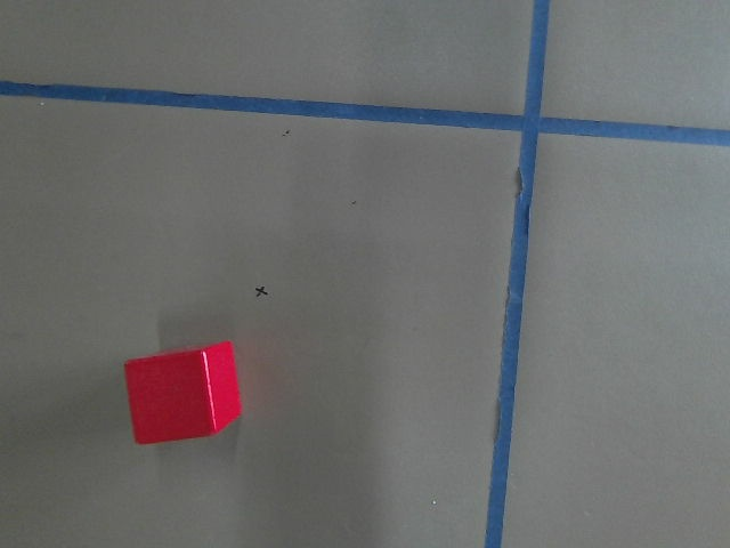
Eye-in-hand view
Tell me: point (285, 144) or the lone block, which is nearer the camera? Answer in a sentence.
It looks like the lone block is nearer.

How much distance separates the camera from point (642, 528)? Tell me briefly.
About 33 cm from the camera.

